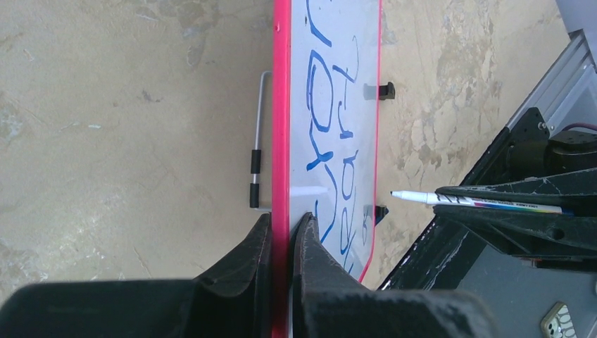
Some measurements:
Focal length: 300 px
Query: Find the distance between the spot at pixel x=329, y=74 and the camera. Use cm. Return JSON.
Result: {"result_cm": 16.7}
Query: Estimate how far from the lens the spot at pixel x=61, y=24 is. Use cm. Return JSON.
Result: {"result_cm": 25.9}
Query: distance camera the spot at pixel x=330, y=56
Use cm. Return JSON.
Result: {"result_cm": 16.5}
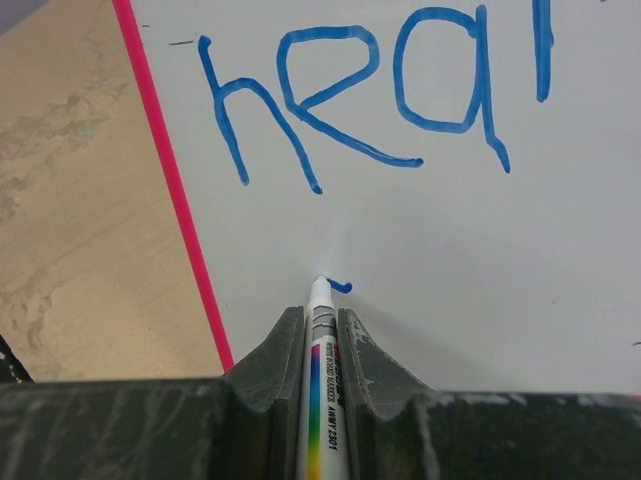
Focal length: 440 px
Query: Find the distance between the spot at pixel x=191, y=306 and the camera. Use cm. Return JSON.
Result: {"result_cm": 28.3}
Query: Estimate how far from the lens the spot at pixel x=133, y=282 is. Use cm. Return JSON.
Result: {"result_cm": 30.0}
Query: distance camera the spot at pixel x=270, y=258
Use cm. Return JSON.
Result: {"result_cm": 18.2}
